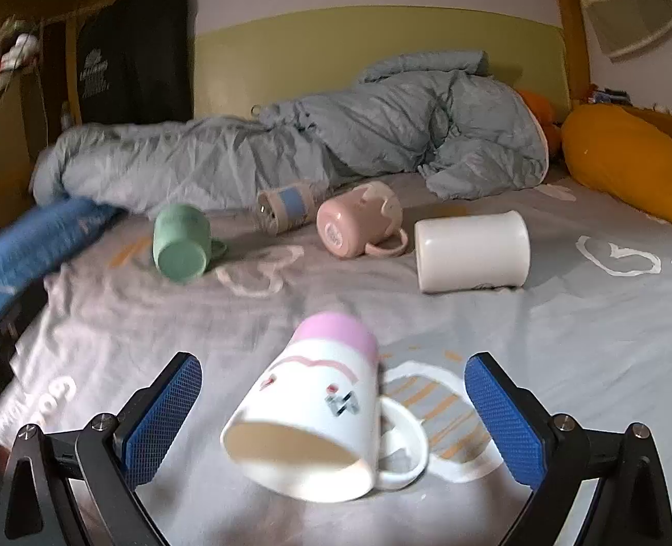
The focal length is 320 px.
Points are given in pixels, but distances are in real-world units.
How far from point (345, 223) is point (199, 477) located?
310mm

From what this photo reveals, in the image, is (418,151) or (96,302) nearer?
(96,302)

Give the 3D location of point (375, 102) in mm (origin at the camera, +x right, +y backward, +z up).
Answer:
(96, -675, 406)

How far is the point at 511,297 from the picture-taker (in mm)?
279

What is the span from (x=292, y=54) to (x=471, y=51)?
1.871 ft

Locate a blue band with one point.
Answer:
(290,205)

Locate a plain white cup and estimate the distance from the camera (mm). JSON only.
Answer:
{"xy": [472, 251], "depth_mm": 280}

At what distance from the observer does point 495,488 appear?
13.2cm

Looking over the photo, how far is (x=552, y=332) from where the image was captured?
226 mm

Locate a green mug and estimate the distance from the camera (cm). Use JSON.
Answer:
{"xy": [181, 243], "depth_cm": 37.2}

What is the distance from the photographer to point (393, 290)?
330mm

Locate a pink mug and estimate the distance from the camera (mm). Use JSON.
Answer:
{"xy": [360, 219], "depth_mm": 385}

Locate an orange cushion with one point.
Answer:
[638, 168]

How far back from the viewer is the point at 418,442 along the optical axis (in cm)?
17.0

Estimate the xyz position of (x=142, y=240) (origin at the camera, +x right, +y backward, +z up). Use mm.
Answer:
(-384, -542, 62)

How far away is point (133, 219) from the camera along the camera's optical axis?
68.8 centimetres

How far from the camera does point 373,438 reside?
5.47 inches

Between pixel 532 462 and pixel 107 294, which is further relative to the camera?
pixel 107 294

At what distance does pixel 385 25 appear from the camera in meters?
0.807

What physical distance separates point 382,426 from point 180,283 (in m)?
0.325

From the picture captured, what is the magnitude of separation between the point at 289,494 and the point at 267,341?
148mm
